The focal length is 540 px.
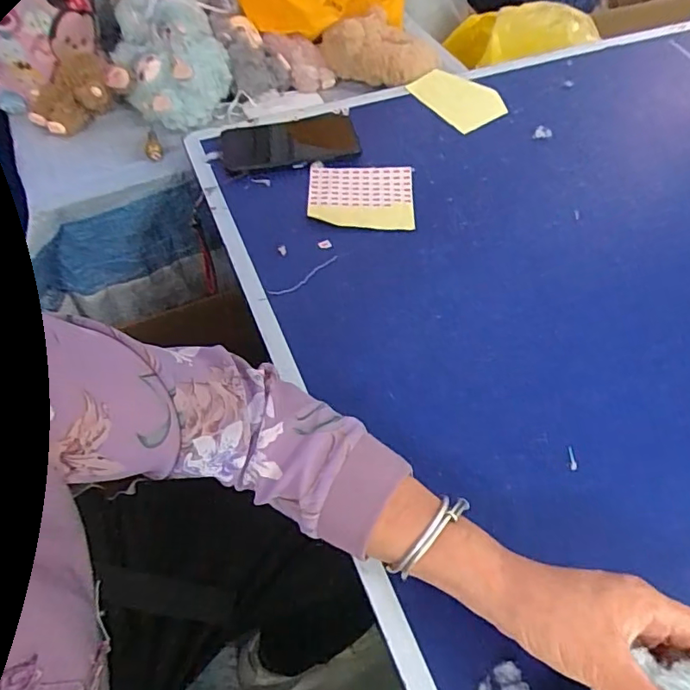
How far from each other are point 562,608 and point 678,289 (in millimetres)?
395

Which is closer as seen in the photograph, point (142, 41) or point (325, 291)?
point (325, 291)

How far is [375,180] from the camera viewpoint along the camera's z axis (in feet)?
2.017

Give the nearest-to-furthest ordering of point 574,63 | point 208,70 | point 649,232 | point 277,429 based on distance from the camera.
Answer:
point 277,429 < point 649,232 < point 208,70 < point 574,63

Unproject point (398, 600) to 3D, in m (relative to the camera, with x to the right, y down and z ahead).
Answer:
(0.039, 0.185, 0.388)

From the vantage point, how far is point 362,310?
53.0cm

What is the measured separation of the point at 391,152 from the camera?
63.1 cm

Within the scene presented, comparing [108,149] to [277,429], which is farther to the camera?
[108,149]

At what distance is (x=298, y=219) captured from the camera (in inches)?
22.92

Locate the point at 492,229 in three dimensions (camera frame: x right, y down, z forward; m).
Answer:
(0.160, -0.125, 0.584)

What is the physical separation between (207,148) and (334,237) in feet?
0.660

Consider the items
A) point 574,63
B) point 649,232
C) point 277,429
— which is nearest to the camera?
point 277,429

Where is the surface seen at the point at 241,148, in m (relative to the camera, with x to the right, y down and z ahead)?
(-0.123, -0.233, 0.638)

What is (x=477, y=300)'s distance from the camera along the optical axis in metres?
0.539

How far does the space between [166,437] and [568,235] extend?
1.564 feet

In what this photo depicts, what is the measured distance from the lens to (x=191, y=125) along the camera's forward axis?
2.232 feet

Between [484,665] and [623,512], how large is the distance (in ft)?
0.535

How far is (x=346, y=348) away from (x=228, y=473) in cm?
17.7

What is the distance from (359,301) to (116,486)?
0.321 metres

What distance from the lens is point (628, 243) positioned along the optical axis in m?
0.596

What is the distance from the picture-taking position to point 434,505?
1.205 ft

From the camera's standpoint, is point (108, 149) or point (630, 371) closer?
point (630, 371)

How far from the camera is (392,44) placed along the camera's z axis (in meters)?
0.721
